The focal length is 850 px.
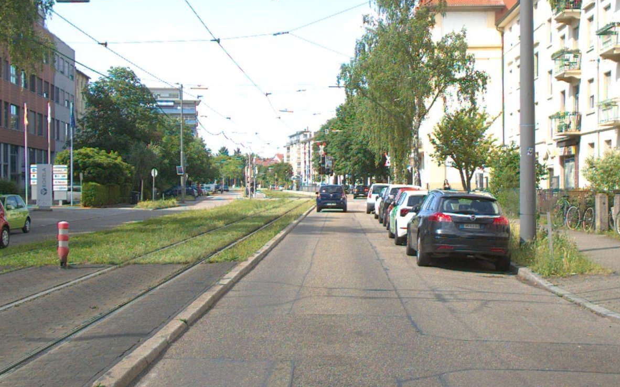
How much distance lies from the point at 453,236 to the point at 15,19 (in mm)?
23506

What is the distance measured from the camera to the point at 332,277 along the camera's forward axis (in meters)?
13.9

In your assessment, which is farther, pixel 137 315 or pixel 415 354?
pixel 137 315

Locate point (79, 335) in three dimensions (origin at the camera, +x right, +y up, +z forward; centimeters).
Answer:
(-233, -138, 867)

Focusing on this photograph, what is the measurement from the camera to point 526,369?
7.29 meters

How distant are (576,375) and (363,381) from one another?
6.17 ft

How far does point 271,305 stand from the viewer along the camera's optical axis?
35.4ft

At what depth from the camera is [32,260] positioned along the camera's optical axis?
16.7m

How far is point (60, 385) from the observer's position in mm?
6423

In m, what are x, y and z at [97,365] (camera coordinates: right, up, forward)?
(-1.76, -1.36, 7.08)

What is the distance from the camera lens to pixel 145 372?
23.1 feet

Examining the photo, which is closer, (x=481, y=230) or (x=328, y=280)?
(x=328, y=280)

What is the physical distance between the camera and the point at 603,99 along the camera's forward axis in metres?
39.2

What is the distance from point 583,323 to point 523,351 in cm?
224

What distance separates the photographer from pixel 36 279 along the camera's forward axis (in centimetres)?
1358

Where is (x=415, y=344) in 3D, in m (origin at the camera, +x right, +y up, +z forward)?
(1.05, -1.43, 8.37)

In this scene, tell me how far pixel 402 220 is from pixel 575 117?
28.7 meters

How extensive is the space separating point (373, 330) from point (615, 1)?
118ft

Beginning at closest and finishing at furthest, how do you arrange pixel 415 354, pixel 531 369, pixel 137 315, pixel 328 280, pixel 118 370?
pixel 118 370 < pixel 531 369 < pixel 415 354 < pixel 137 315 < pixel 328 280

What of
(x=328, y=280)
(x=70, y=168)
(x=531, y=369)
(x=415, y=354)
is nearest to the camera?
(x=531, y=369)

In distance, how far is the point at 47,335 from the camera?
8.75 metres

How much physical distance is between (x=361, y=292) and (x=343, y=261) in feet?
15.1

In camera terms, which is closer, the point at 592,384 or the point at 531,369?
the point at 592,384
